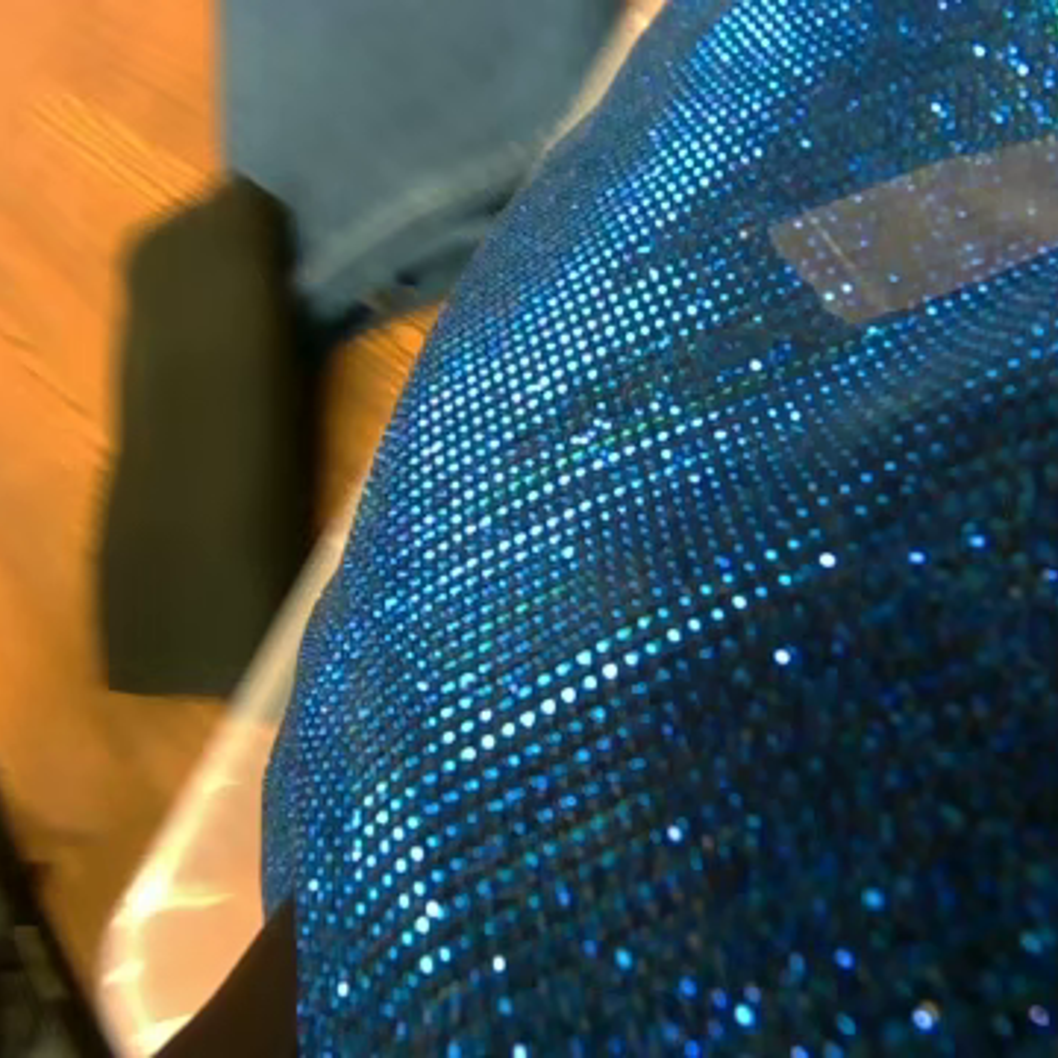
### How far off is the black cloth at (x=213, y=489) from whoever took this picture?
approx. 43.8 centimetres

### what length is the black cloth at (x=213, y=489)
approx. 23.9 centimetres

